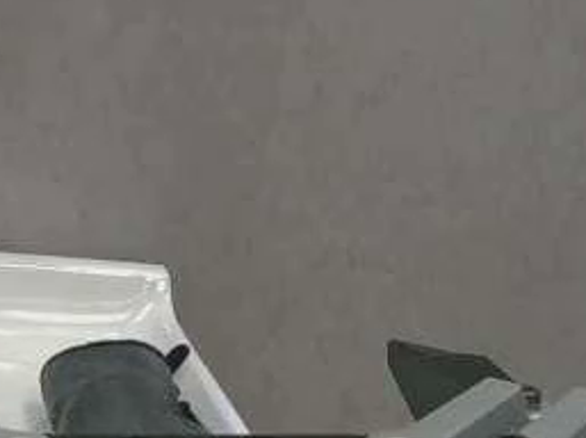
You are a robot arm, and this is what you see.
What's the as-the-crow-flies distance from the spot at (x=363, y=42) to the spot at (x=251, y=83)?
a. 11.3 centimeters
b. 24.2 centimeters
a
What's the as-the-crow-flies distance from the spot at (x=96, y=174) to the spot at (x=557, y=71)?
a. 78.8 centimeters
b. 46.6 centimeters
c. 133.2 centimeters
b
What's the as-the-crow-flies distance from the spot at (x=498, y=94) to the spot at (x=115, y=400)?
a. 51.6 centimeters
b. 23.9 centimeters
a
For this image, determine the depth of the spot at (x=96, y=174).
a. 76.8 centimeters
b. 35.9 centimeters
a
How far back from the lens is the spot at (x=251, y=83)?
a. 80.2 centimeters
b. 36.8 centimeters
a
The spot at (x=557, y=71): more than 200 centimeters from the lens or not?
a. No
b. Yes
a
